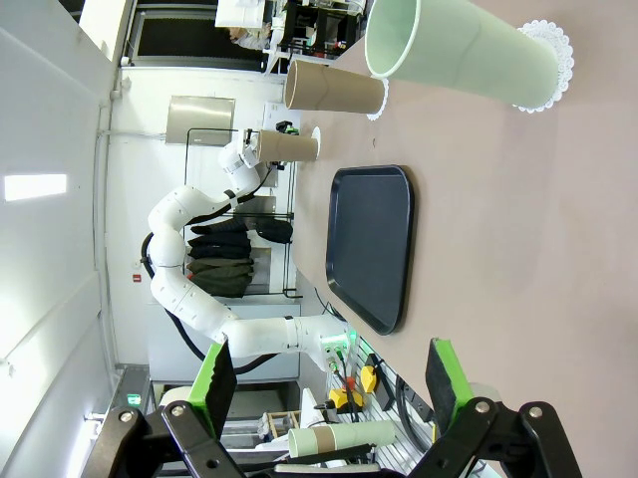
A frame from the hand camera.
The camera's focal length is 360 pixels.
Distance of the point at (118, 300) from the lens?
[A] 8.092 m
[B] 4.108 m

B

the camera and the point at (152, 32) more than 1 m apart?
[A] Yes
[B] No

A

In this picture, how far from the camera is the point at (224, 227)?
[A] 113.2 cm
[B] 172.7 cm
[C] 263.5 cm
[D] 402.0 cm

D

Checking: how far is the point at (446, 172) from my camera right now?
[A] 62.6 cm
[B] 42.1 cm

B

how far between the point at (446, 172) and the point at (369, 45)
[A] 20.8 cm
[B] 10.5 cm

A

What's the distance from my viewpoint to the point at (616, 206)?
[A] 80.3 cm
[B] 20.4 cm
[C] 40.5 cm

B

